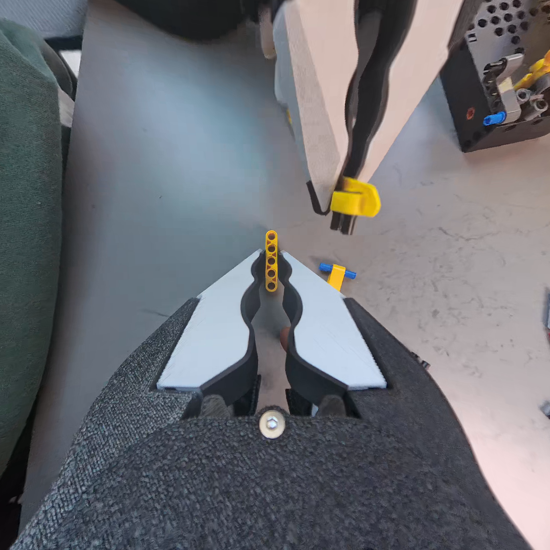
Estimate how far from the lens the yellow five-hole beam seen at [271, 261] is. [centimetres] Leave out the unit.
15.1
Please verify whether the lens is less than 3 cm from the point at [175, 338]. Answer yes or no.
no
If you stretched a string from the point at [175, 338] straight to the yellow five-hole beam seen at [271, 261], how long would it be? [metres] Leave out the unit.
0.086
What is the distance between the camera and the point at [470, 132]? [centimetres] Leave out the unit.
15.1
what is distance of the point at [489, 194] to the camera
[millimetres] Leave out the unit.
157
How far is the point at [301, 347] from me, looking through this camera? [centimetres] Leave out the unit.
7.4
